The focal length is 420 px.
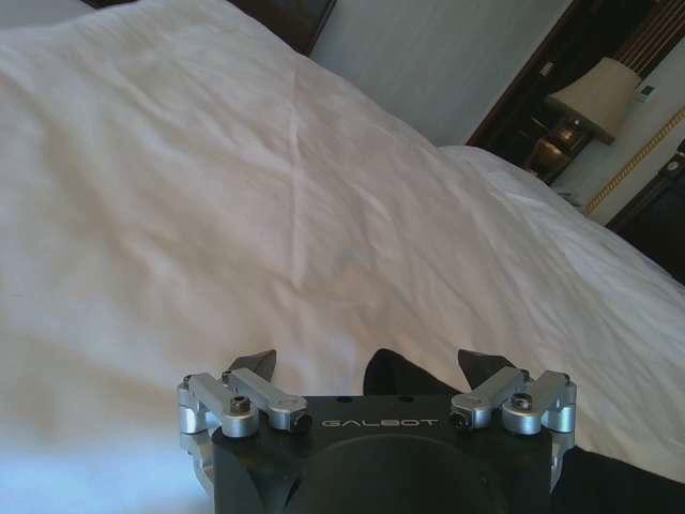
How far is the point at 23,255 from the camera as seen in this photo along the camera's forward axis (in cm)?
19.3

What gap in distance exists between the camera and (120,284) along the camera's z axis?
0.209 metres

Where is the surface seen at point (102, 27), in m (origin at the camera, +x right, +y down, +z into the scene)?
(-0.297, -0.288, 0.512)

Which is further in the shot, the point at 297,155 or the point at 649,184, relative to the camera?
the point at 649,184

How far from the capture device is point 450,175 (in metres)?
0.975

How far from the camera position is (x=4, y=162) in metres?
0.234

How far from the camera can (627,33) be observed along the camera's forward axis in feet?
10.128

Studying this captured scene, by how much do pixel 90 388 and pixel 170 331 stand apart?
4.5 centimetres

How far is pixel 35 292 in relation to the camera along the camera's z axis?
0.594ft

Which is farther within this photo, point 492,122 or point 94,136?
point 492,122

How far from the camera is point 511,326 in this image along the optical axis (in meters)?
0.507

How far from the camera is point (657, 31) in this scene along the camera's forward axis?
233.8 cm

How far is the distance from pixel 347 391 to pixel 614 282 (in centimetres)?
90.2

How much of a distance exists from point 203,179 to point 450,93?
3474mm

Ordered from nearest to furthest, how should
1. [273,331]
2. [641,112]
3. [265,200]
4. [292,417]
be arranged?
1. [292,417]
2. [273,331]
3. [265,200]
4. [641,112]

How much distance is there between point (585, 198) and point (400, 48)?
1.759m

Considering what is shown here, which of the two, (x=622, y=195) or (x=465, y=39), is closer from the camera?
(x=622, y=195)

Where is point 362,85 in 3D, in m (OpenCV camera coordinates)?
(0.134, -1.372, 3.252)

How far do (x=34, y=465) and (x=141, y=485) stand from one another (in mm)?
34

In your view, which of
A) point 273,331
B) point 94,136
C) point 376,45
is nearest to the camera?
point 273,331

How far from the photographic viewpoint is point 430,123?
138.93 inches

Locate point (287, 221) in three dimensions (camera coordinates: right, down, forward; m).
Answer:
(-0.048, -0.035, 0.352)

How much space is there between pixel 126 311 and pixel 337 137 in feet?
1.779
